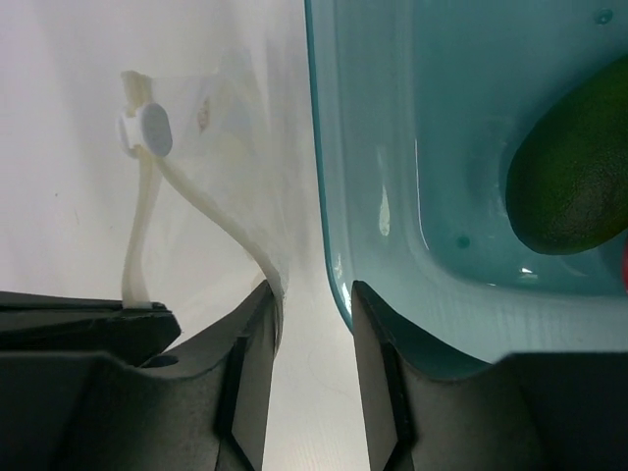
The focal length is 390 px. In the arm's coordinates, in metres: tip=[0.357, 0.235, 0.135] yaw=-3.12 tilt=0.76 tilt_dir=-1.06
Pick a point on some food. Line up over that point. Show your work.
Food: pixel (574, 181)
Going straight down, the gripper lands at: (389, 232)
Offset right in the picture ≈ 0.093 m
Offset up in the picture ≈ 0.040 m
Picture right, in the arm's axes = (cos(yaw), sin(yaw)) = (cos(-3.12), sin(-3.12)) = (-1.000, -0.022)
Picture up, in the arm's axes = (-sin(yaw), cos(yaw)) = (0.022, -1.000)
Move = offset right × picture right + offset up × picture up = 0.093 × (-1.000, -0.022) + 0.040 × (0.022, -1.000) = (-0.092, -0.042) m
Target = tip + move = (0.357, 0.235) + (-0.092, -0.042) = (0.265, 0.193) m
Distance to move = √((-0.092)² + (-0.042)²) = 0.101 m
Lined up before moving (within 0.02 m)? 0.101 ≥ 0.02, so no
